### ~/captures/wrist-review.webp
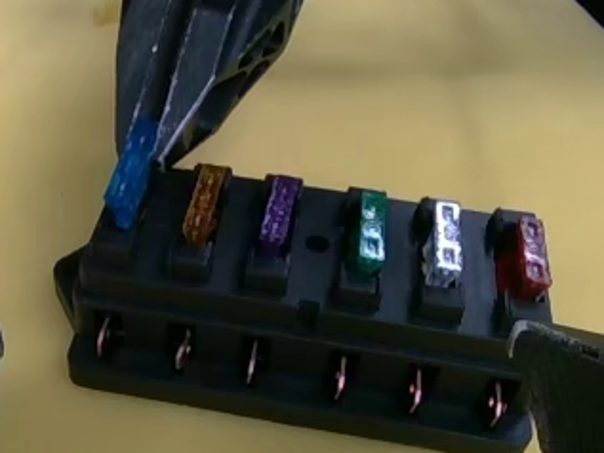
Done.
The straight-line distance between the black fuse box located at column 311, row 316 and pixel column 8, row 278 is 7.4 centimeters.
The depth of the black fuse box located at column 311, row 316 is 14.9 centimeters.
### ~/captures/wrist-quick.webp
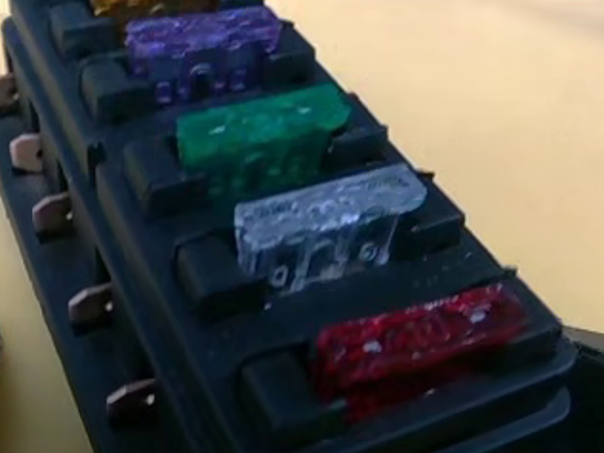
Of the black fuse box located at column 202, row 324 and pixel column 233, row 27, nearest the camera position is the black fuse box located at column 202, row 324.
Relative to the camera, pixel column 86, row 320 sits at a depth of 9.3 centimeters.
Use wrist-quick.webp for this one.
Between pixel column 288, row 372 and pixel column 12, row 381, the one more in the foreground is pixel column 288, row 372.
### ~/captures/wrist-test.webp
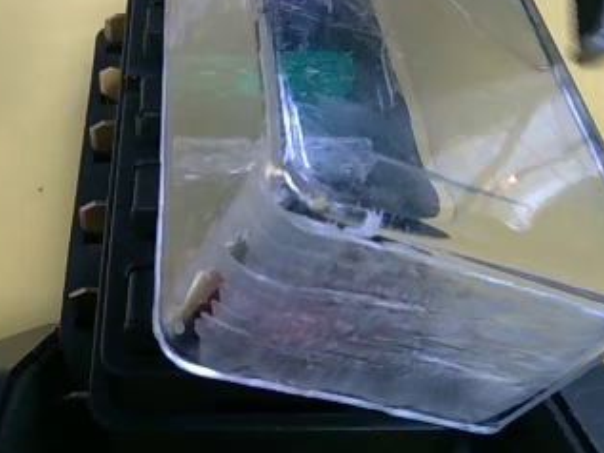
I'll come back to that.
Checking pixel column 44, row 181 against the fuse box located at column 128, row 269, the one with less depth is the fuse box located at column 128, row 269.
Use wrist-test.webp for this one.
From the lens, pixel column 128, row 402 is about 7.0 centimeters away.
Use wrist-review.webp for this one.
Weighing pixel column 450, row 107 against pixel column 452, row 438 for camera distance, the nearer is pixel column 452, row 438.
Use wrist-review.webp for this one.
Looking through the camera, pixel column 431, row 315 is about 14.8 centimeters away.
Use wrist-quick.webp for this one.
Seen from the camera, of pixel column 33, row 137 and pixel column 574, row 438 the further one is pixel column 33, row 137.
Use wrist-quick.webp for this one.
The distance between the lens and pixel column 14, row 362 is 10.0 centimeters.
